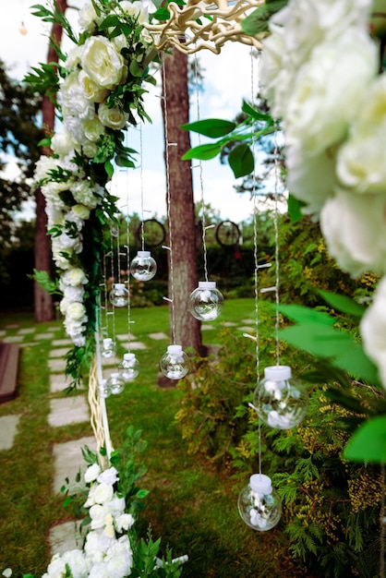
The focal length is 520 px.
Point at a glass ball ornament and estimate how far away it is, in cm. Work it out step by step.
Position in the image: (280, 398)
Endpoints: (272, 366), (288, 428)
Apparent size = sqrt((288 - 272)^2 + (428 - 366)^2) = 64 px
Real size: about 10.6 cm
Distance from the camera = focal length * real size / apparent size = 520 * 10.6 / 64 = 86.1 cm
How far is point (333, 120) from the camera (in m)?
0.554
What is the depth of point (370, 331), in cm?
53.4
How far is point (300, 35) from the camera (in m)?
0.589
